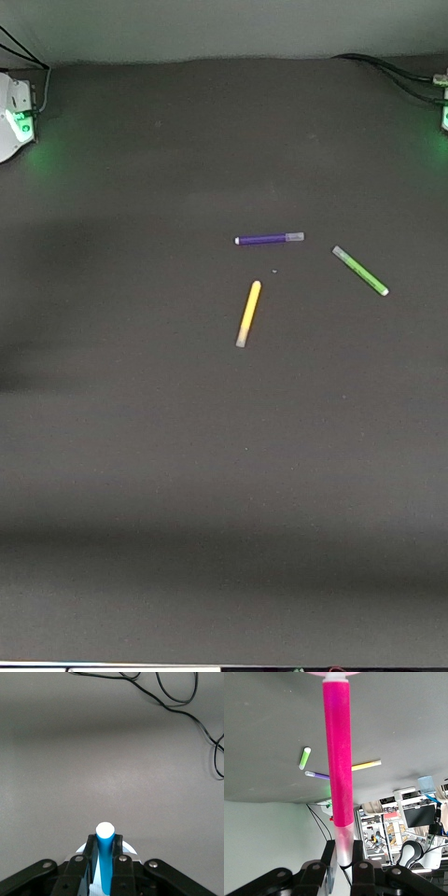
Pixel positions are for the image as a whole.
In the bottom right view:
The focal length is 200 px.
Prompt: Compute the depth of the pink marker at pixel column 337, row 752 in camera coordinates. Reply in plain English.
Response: Looking through the camera, the pink marker at pixel column 337, row 752 is about 0.117 metres away.

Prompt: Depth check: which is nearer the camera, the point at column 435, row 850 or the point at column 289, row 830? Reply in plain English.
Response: Of the point at column 435, row 850 and the point at column 289, row 830, the lower depth value goes to the point at column 435, row 850.

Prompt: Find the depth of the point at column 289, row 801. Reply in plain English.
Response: The range from the camera to the point at column 289, row 801 is 1.130 metres.

